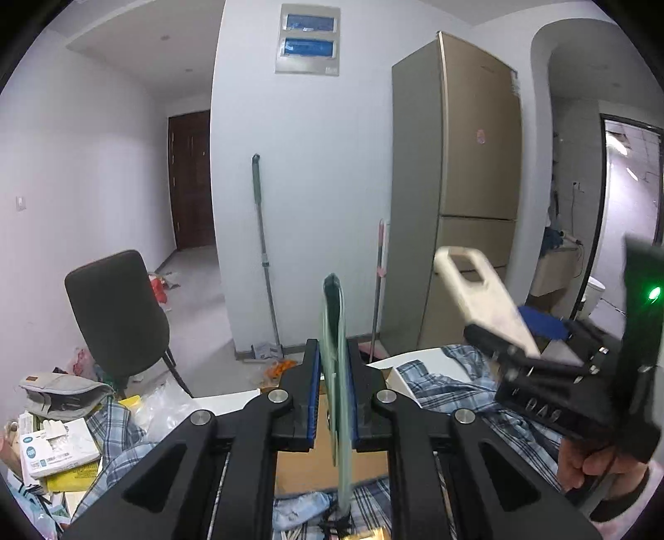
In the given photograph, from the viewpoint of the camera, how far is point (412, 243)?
1177 mm

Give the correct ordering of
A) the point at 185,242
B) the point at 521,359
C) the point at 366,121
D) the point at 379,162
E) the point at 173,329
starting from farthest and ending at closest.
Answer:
the point at 185,242
the point at 173,329
the point at 379,162
the point at 366,121
the point at 521,359

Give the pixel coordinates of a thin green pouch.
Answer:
[337,374]

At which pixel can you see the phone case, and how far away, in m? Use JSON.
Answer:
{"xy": [482, 291], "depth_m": 0.190}

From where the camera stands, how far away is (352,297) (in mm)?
1539

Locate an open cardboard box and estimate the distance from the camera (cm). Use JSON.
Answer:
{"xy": [320, 470], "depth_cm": 27.1}

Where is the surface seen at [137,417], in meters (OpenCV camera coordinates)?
(-0.332, 0.234, 0.291)

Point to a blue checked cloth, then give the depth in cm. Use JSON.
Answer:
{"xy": [440, 386], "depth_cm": 41.2}

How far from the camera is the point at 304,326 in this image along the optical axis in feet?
5.02

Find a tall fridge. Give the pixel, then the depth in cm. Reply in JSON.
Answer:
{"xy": [469, 200], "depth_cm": 90.1}

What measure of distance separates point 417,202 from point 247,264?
0.90 m

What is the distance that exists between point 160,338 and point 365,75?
1633mm

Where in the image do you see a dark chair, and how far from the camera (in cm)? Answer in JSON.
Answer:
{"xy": [116, 308], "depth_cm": 67.6}

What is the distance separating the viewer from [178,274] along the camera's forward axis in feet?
8.99

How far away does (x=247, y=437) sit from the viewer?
5.7cm

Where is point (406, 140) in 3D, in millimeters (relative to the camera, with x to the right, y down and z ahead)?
(363, -682, 1070)

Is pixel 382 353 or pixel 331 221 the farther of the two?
pixel 382 353

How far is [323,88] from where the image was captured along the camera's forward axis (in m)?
1.02

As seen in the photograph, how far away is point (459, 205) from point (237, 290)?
3.867ft

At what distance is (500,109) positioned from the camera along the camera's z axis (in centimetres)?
75.0

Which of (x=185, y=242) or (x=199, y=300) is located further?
(x=185, y=242)

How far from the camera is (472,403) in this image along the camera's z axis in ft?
1.16

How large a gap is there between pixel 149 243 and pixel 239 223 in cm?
222.3
